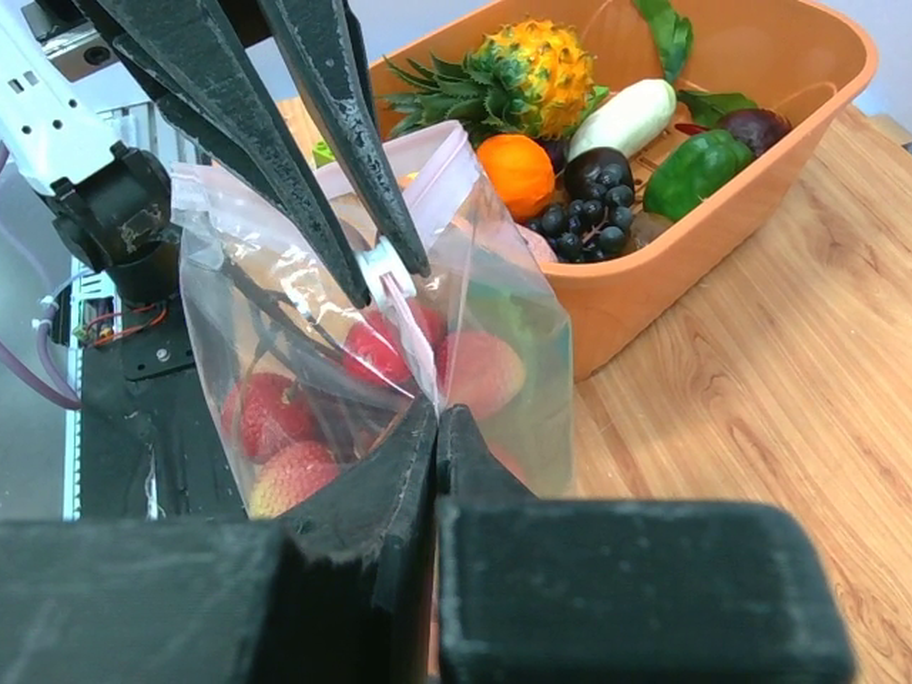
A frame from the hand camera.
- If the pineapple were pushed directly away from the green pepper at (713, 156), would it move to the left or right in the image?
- Left
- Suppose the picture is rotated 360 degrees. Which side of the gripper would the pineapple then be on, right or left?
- Right
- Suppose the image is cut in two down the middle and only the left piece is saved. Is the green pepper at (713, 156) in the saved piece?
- No
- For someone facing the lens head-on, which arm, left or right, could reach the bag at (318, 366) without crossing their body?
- Right
